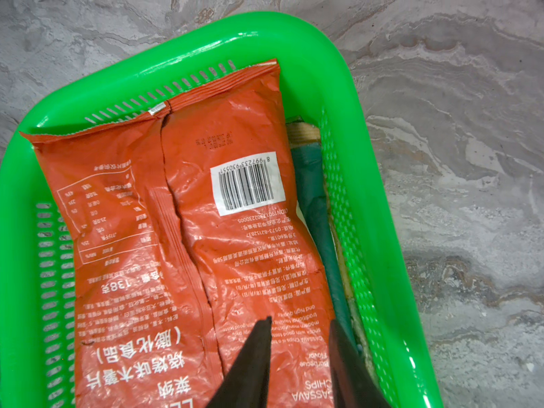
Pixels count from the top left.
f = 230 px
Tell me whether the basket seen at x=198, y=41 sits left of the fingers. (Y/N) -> Y
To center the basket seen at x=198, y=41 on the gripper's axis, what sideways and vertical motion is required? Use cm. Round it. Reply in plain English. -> Aligning the claw with the basket seen at x=198, y=41 in the gripper frame takes 7 cm to the left and 11 cm up.
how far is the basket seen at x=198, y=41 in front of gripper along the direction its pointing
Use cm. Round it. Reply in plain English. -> The approach depth from the fingertips to the basket seen at x=198, y=41 is about 11 cm.
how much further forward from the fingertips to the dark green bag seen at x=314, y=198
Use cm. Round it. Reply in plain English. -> Ignoring sideways offset, the dark green bag seen at x=314, y=198 is ahead of the fingertips along the tool axis by 9 cm.
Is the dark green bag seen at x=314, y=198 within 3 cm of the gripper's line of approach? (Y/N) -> Y
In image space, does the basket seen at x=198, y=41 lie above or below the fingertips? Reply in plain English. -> In the 2D image, the basket seen at x=198, y=41 is above the fingertips.
